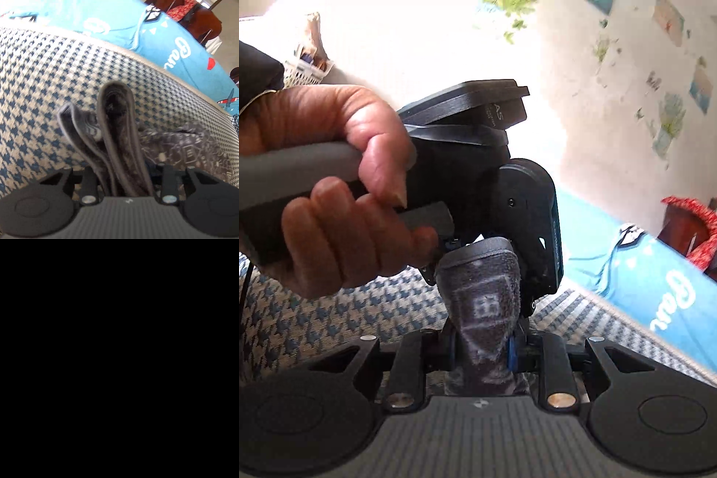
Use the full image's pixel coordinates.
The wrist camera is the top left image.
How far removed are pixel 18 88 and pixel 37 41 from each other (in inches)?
6.38

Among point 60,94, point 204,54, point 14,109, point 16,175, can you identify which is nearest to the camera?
point 16,175

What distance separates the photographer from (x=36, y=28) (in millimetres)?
274

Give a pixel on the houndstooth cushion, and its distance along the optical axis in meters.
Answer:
[34,88], 0.207 meters

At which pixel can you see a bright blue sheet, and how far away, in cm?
(181, 51), 42.2 cm

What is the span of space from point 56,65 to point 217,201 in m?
0.320

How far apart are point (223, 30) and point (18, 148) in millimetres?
4258

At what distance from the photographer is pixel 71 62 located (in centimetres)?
28.0

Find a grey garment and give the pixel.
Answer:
(115, 128)

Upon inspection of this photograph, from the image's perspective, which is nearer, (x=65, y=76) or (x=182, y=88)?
(x=65, y=76)

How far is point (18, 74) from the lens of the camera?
0.201 meters

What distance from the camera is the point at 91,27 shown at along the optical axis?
13.37 inches

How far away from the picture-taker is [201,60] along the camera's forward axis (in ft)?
1.483

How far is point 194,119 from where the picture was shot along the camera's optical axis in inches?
16.21

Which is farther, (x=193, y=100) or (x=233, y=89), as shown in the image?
(x=233, y=89)

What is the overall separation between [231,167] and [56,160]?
0.464m

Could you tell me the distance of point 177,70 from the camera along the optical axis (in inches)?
18.78

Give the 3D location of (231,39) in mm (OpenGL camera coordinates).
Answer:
(2837, 2163, -2183)

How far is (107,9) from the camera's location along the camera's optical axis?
12.19 inches

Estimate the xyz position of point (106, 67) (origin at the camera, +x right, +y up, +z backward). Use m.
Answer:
(-0.032, 0.132, -0.327)
